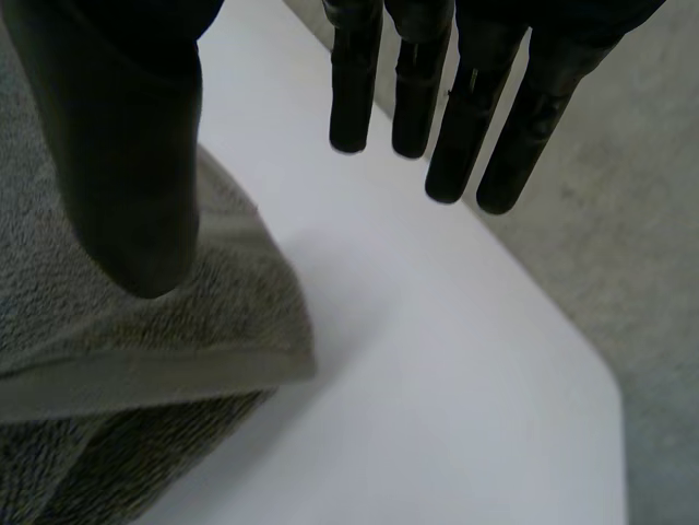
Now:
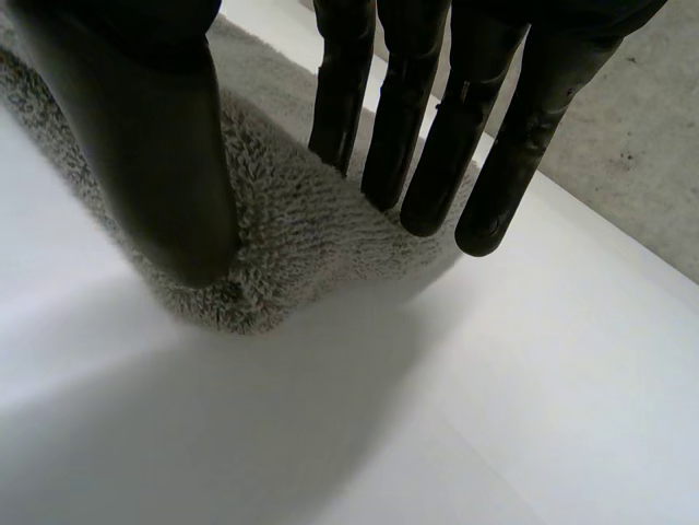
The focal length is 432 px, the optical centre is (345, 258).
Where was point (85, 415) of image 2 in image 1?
out of view
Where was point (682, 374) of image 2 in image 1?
[414, 298]
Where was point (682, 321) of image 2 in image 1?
[444, 253]
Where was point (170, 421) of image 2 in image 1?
out of view
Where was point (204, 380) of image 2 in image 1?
out of view
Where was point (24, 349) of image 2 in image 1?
out of view
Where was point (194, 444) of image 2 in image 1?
out of view
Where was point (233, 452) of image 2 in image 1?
out of view
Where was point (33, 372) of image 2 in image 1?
out of view
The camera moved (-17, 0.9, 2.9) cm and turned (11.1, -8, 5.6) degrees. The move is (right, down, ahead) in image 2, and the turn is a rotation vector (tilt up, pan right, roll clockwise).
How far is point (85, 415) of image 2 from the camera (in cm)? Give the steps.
Same point in image 1: out of view, so can't triangulate
Estimated depth ≈ 20.7 cm
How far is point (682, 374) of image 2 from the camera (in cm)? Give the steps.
Same point in image 1: (414, 298)
Lens distortion: small
With the camera's turn undone = (414, 298) rotated by (-11.1, 8, -5.6) degrees = (490, 377)
Disparity in x = 490 − 682 = -192 px
Pixels from centre = 490 − 345 = 145 px
Depth = (focal length × move right − pixels from centre × move ahead) ÷ disparity = (432 × (-17) − 145 × 2.9) ÷ (-192) = (-7344 − 420.5) ÷ (-192) = -7764.5 ÷ (-192) = 40.4 cm
